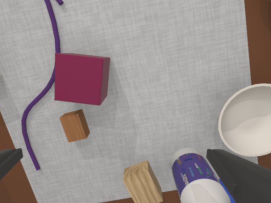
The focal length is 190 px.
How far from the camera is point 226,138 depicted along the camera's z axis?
0.801ft

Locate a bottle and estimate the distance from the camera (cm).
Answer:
(197, 183), 20.0 cm

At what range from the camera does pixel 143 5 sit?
0.22 meters

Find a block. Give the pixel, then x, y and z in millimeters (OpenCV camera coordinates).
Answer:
(81, 78), at (-57, -24, 196)

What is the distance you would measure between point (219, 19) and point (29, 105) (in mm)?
267

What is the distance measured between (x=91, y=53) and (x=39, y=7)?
82 mm

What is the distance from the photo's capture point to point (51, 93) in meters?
0.25

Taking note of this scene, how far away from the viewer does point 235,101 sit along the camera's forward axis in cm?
24.6

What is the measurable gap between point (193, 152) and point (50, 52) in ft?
0.76

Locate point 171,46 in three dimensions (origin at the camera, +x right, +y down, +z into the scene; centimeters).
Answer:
(4.6, -6.9, 23.5)

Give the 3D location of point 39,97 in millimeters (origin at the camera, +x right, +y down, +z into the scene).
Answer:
(-128, -5, 248)

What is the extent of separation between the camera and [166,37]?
0.23 m

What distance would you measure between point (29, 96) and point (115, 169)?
6.35 inches

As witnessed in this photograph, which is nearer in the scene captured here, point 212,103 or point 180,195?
point 180,195

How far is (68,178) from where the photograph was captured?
0.937ft

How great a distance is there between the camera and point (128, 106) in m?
0.26

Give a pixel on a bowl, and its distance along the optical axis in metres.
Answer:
[252,120], 0.254 metres

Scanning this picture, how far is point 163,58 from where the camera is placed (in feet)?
0.78
